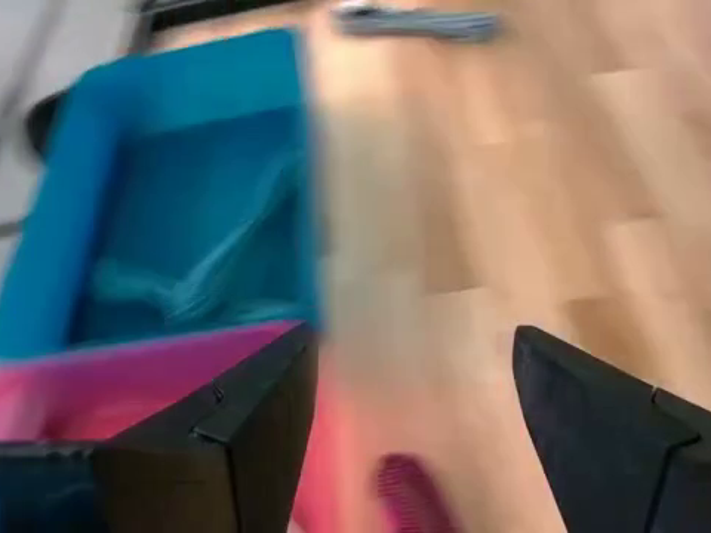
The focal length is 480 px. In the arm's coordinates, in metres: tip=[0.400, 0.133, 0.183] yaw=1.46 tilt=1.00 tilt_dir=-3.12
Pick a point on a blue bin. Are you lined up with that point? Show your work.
Blue bin: pixel (185, 117)
Going straight down, the gripper lands at: (470, 502)
Offset right in the image ≈ -0.210 m
Offset up in the image ≈ 0.308 m
Image right, in the arm's axes = (cos(yaw), sin(yaw)) = (cos(1.46), sin(1.46)) = (0.111, 0.994)
Image up, in the arm's axes = (-sin(yaw), cos(yaw)) = (-0.994, 0.111)
Move = offset right × image right + offset up × image up = -0.210 × (0.111, 0.994) + 0.308 × (-0.994, 0.111) = (-0.329, -0.175) m
Goal = tip + move = (0.400, 0.133) + (-0.329, -0.175) = (0.071, -0.042) m
Length of the move = √((-0.329)² + (-0.175)²) = 0.373 m
Lined up (within 0.02 m)? 0.373 ≥ 0.02, so no
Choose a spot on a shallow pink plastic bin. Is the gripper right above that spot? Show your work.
Shallow pink plastic bin: pixel (73, 397)
Going straight down, the gripper lands at: (470, 502)
Offset right in the image ≈ -0.223 m
Offset up in the image ≈ 0.057 m
Image right, in the arm's axes = (cos(yaw), sin(yaw)) = (cos(1.46), sin(1.46)) = (0.111, 0.994)
Image up, in the arm's axes = (-sin(yaw), cos(yaw)) = (-0.994, 0.111)
Move = offset right × image right + offset up × image up = -0.223 × (0.111, 0.994) + 0.057 × (-0.994, 0.111) = (-0.081, -0.215) m
Goal = tip + move = (0.400, 0.133) + (-0.081, -0.215) = (0.319, -0.082) m
Length of the move = √((-0.081)² + (-0.215)²) = 0.230 m
Lined up (within 0.02 m)? 0.230 ≥ 0.02, so no
